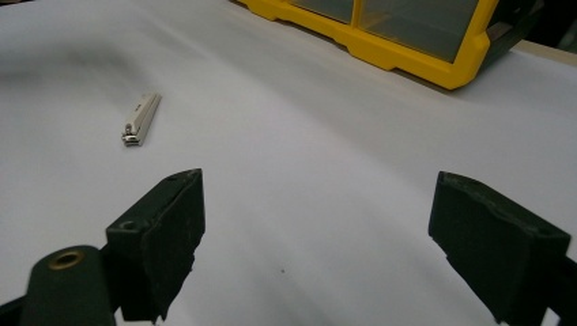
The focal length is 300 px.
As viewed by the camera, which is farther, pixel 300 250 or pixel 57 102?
pixel 57 102

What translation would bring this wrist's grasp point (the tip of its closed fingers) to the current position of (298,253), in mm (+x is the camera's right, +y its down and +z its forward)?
(-3, 43, 56)

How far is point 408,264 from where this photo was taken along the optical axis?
16.2cm

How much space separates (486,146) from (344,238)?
143 millimetres

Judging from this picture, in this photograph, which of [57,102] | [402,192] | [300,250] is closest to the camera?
[300,250]

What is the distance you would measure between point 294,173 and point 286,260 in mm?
66

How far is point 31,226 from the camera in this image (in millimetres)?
185

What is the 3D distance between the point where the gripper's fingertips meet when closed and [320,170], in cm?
10.1

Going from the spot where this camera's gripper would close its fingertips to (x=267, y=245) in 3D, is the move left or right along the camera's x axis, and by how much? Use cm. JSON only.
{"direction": "left", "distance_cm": 2.1}

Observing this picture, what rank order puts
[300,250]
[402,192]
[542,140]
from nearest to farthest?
1. [300,250]
2. [402,192]
3. [542,140]

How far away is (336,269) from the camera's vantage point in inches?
6.34

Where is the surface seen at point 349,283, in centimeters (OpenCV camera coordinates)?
(3.3, 6.3, 15.6)

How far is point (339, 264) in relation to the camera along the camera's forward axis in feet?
0.536

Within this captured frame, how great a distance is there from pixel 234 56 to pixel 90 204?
220mm

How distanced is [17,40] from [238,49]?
0.296m

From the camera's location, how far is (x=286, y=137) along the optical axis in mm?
238

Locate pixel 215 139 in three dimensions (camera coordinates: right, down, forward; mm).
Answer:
(-58, -20, 238)

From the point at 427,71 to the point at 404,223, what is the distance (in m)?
0.165

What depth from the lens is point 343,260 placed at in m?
0.165

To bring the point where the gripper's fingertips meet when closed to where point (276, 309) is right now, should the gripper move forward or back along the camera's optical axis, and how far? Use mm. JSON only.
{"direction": "forward", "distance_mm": 35}

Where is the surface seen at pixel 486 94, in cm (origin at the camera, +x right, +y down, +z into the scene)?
(18.6, -6.5, 27.4)

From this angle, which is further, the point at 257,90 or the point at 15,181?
the point at 257,90

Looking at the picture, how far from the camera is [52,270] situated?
0.058 meters

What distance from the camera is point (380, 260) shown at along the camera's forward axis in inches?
6.46

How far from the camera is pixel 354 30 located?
1.063 feet

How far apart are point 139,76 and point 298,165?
212mm

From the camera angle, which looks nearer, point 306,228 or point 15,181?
point 306,228
